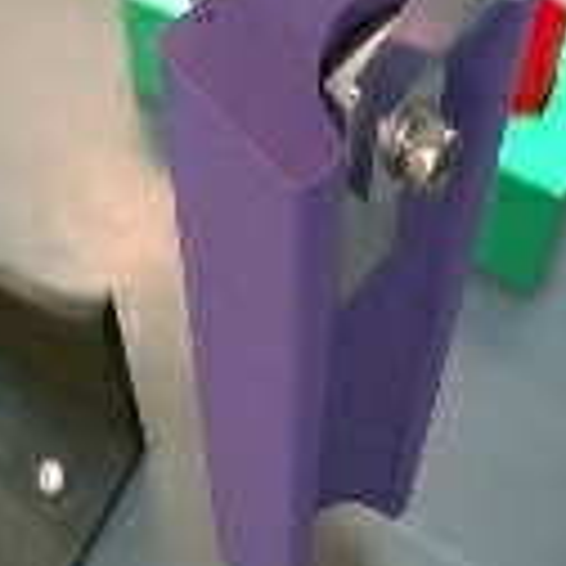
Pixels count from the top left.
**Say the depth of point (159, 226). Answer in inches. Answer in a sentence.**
The camera is separated from point (159, 226) by 13.7 inches.

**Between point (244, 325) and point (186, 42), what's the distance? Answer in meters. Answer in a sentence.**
Measured point to point, point (244, 325) and point (186, 42) are 0.045 meters apart.

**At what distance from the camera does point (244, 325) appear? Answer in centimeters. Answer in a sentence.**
Point (244, 325) is at a depth of 14.8 centimeters.

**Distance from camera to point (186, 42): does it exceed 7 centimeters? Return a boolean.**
True

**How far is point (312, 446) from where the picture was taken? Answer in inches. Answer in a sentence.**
From the lens, point (312, 446) is about 6.3 inches away.

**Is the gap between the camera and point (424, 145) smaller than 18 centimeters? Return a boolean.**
True

